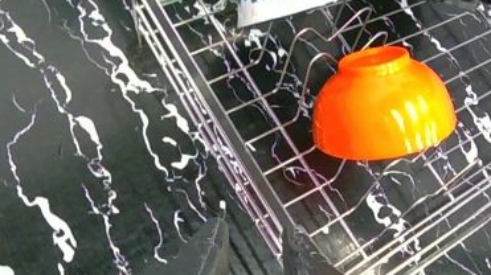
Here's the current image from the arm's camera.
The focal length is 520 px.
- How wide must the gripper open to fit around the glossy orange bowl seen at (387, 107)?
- 10.1 centimeters.
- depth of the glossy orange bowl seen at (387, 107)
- 36.5 centimeters.
